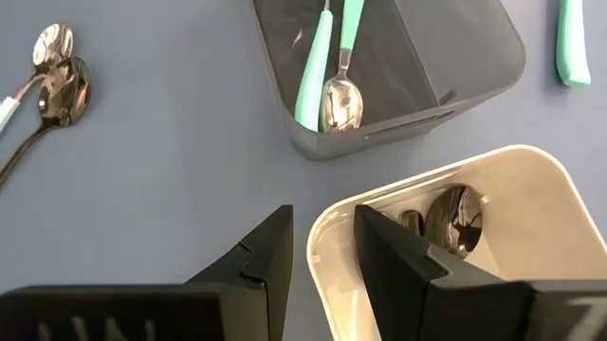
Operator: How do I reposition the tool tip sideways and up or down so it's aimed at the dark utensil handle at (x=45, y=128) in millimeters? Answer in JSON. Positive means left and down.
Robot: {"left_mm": 204, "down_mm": -5}
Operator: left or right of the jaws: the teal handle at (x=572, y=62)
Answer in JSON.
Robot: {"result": "right"}
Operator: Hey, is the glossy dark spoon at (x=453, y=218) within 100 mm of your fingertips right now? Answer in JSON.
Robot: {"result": false}
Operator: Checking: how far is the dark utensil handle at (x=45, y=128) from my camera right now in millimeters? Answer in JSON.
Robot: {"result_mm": 232}
